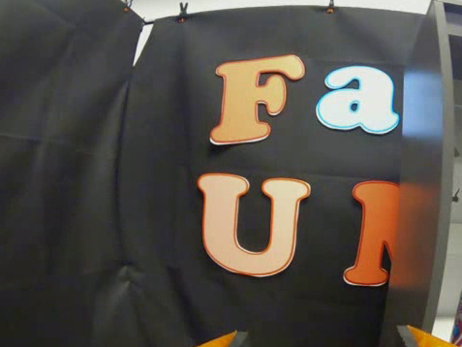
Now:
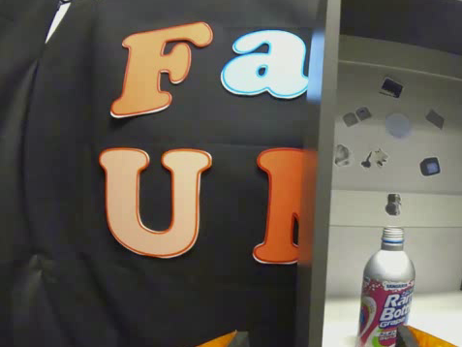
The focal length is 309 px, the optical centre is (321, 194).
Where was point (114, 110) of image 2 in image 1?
[214, 137]
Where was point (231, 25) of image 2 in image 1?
[321, 59]
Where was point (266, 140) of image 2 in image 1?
[360, 172]
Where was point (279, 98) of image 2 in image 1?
[371, 133]
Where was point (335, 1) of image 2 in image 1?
[447, 60]
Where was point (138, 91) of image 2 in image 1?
[236, 120]
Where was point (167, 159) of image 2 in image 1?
[267, 186]
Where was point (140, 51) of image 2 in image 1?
[235, 81]
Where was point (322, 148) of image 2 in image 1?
[442, 190]
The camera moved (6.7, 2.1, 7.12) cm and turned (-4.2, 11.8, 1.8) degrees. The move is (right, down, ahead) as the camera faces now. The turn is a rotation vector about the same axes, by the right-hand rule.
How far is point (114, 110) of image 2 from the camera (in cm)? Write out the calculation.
Same point in image 1: (214, 137)
Lens distortion: too large to triangulate
Depth by eye: about 63.6 cm
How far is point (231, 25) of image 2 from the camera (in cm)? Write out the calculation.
Same point in image 1: (321, 59)
Lens distortion: too large to triangulate
Depth by eye: about 69.3 cm
